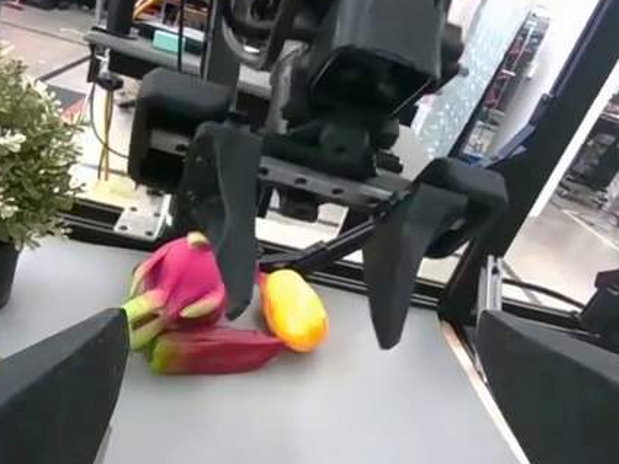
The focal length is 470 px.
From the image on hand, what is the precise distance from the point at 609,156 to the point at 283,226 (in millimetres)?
4954

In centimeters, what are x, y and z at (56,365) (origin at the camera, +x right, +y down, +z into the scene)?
(-4.1, 2.1, 7.1)

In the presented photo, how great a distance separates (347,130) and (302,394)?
275 mm

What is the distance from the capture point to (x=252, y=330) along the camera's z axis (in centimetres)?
44.1

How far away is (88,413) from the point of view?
0.081 metres

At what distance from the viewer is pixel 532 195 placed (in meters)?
0.560

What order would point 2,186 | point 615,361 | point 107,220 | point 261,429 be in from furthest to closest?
1. point 107,220
2. point 261,429
3. point 2,186
4. point 615,361

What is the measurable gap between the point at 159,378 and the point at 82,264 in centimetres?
17.7

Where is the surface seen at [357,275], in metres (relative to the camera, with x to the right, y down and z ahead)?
(0.061, 0.058, 0.625)

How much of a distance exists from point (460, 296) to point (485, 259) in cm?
5.5

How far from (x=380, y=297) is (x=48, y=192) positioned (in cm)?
27.4

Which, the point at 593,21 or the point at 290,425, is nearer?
the point at 290,425

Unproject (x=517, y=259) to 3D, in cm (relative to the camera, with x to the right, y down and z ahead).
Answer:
(133.4, 18.2, 318.0)

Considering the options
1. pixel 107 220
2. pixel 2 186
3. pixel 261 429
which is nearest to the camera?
pixel 2 186

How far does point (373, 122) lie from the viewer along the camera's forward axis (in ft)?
0.776

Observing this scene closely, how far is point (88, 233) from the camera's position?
0.522 m

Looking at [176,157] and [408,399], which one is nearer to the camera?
[176,157]

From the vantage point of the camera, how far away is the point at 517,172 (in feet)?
1.808

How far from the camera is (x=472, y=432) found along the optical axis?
0.455 m

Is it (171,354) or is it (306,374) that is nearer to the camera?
(171,354)

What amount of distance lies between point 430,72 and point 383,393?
1.128 feet

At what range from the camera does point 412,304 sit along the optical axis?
623 mm

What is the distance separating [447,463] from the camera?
0.410 metres
